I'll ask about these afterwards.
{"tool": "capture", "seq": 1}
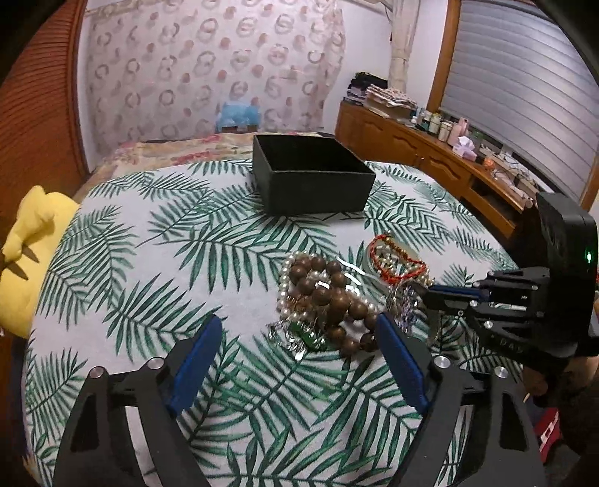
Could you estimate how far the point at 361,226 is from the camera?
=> 27.0 cm
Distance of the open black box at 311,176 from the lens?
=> 22.9 cm
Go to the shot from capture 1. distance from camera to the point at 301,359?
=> 15.0 cm
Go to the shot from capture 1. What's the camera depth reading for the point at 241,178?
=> 31.1 cm
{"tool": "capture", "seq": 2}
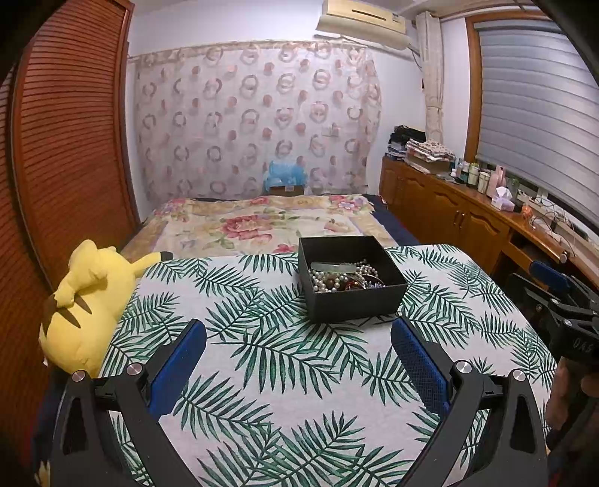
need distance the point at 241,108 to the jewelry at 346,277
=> 196.2 cm
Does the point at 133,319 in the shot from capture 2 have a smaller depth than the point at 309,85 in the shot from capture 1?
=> yes
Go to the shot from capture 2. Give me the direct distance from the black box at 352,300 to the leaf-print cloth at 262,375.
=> 13.8 cm
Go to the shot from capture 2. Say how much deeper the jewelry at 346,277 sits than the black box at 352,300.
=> 5.7 cm
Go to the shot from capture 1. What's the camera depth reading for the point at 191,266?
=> 19.1 cm
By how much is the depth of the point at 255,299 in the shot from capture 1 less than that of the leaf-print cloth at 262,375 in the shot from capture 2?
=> 4.6 cm
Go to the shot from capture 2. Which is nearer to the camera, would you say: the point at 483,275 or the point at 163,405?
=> the point at 163,405
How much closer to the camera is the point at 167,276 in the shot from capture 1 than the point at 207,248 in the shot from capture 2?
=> 78.8 cm
